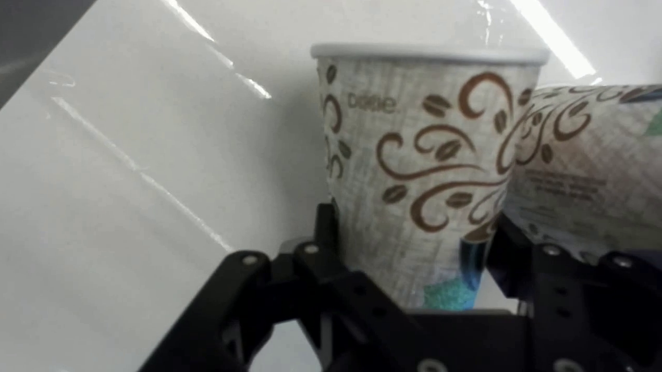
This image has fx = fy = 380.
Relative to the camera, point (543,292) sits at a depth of 9.4 centimetres.
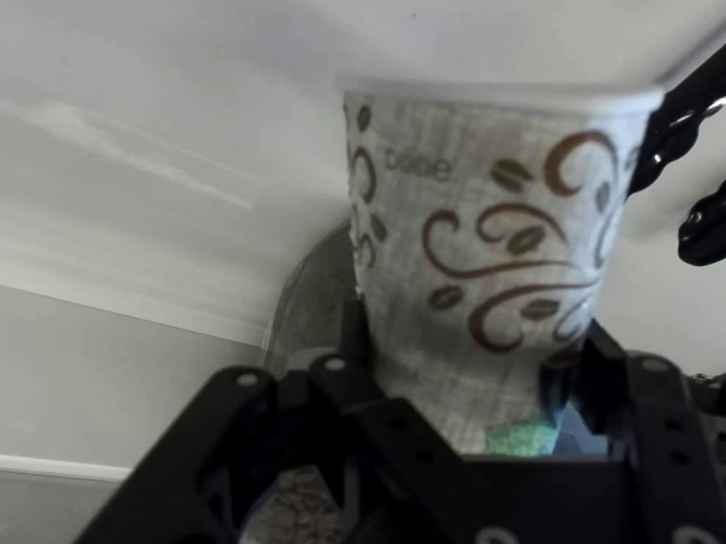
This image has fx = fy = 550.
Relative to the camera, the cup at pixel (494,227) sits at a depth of 11.6 centimetres.
